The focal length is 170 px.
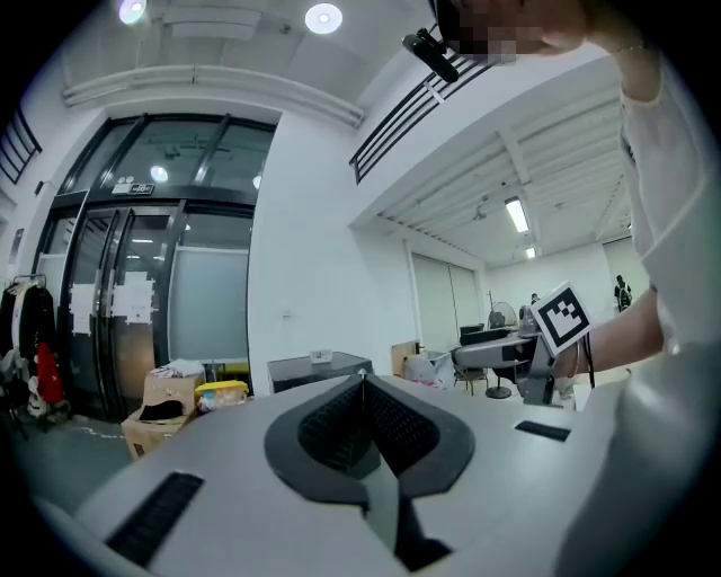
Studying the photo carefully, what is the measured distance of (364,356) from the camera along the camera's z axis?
200.3 cm

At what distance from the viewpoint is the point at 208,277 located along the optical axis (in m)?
1.511

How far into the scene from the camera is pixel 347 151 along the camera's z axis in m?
2.550

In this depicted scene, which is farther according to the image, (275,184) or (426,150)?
(275,184)

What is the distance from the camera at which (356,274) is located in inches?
85.21

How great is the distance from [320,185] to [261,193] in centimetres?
81.6

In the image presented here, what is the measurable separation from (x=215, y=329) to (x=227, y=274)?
2.044 ft

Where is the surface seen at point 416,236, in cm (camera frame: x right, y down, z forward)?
(106.2, -101.4, 297.0)

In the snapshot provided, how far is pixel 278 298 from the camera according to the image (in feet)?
5.254

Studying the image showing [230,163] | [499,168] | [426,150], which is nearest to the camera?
[426,150]

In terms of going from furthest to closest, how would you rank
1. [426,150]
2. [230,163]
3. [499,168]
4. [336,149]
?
[336,149], [230,163], [499,168], [426,150]

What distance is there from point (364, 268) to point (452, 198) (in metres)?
1.591

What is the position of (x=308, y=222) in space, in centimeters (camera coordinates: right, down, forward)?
(-61.0, -82.0, 191.1)

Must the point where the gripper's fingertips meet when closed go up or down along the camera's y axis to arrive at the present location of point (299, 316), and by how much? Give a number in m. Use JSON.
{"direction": "down", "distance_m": 0.209}

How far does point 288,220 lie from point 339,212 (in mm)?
727

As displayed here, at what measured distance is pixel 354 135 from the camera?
2761mm

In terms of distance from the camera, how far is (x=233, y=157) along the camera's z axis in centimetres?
181.4

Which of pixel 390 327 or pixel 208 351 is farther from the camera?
pixel 390 327

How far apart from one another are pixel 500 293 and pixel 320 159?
5886mm

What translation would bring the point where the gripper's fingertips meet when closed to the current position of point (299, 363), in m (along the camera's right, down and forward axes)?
(-0.408, 0.435, 0.941)

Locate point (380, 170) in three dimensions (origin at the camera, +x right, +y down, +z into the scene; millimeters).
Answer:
(240, -1358, 1675)

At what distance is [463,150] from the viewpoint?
3.581ft

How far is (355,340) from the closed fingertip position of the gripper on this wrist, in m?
1.953

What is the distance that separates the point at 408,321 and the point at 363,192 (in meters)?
1.946

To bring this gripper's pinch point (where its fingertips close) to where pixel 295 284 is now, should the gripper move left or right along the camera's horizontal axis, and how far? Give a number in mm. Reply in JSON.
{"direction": "left", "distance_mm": 673}

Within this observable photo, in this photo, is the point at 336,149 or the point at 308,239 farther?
the point at 336,149

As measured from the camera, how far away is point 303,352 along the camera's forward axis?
1.635m
